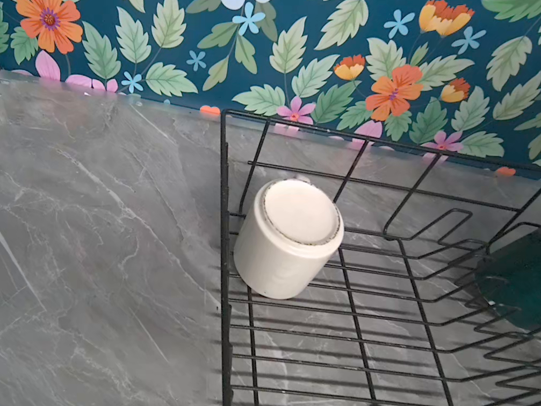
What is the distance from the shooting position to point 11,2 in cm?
41.8

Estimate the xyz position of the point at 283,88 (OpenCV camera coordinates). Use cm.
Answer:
(1.2, -15.7, 55.6)

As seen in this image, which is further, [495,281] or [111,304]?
[495,281]

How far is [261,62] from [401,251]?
0.298 meters

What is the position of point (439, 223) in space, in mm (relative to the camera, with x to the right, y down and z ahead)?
(219, 28, 553)

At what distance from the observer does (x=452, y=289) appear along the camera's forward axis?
0.485 metres

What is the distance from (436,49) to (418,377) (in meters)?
0.389

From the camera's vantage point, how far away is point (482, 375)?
1.393 feet

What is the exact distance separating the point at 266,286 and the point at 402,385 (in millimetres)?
162

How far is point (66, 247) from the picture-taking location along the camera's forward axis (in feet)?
1.111

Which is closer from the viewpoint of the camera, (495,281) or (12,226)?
(12,226)

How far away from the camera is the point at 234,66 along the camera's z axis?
52.3 centimetres

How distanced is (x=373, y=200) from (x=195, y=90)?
0.969 feet

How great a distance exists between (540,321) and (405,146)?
0.226 metres

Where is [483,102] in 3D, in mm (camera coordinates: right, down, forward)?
(297, -135, 614)

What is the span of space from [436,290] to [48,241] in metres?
0.445

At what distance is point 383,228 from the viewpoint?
508mm

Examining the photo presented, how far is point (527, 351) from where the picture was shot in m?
0.468

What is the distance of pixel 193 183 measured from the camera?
449 mm

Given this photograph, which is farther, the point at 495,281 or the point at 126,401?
the point at 495,281

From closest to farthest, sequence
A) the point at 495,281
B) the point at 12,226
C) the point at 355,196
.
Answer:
the point at 12,226 → the point at 495,281 → the point at 355,196

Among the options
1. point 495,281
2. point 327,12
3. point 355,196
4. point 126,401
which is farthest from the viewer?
point 355,196

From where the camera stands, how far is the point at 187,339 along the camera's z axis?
1.084ft
